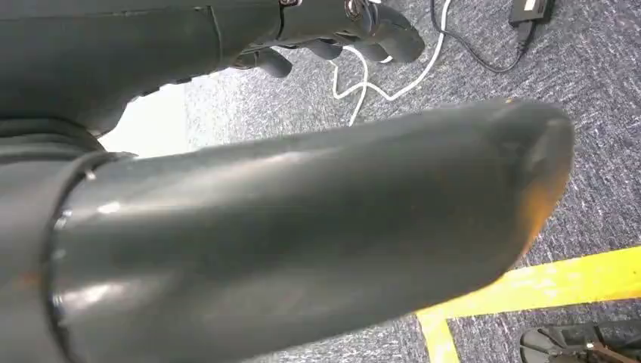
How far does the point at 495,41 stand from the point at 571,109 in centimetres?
19.0

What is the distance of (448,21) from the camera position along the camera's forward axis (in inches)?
26.42

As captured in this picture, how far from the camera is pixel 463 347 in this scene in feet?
1.906

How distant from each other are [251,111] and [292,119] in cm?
27.3

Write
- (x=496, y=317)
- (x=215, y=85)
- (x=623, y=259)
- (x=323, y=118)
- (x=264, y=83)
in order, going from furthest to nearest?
(x=215, y=85), (x=264, y=83), (x=323, y=118), (x=496, y=317), (x=623, y=259)

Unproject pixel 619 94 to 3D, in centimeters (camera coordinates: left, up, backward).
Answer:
(-40.3, 12.8, -44.7)

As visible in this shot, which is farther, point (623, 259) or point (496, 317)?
point (496, 317)

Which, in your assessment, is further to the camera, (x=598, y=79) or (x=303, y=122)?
(x=303, y=122)

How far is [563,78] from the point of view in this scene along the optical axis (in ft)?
1.644

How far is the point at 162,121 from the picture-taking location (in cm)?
167.4

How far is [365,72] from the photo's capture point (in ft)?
2.737

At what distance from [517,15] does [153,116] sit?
1.649 metres

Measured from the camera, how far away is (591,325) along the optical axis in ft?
1.427

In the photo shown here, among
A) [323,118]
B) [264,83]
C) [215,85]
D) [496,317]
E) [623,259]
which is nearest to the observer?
[623,259]

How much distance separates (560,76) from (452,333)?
47.3 centimetres

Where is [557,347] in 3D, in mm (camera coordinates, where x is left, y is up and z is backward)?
(-319, -224, -450)

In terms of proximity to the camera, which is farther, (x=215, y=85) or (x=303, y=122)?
(x=215, y=85)

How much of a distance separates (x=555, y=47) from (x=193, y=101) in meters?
1.564

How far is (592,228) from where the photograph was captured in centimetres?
45.4

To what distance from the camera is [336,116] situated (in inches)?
35.44

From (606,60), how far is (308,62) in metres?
0.760

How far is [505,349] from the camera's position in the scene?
526mm

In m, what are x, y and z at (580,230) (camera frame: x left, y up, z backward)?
(-0.362, -0.062, -0.464)
